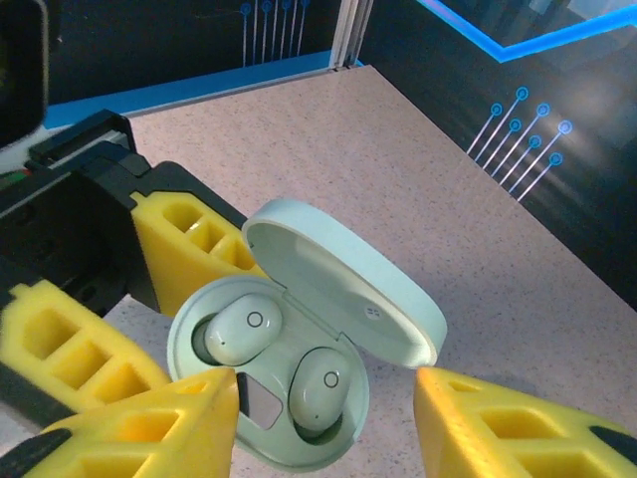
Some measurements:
wrist cam: the pale mint charging case near (x=300, y=438) above or below the jaws' center line, how far
(Unit: cm) Use signs: + is up. If it isn't there, say "n/a".
=> -1.6
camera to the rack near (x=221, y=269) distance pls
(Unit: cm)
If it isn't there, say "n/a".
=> n/a
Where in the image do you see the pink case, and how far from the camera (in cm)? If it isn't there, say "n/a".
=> n/a
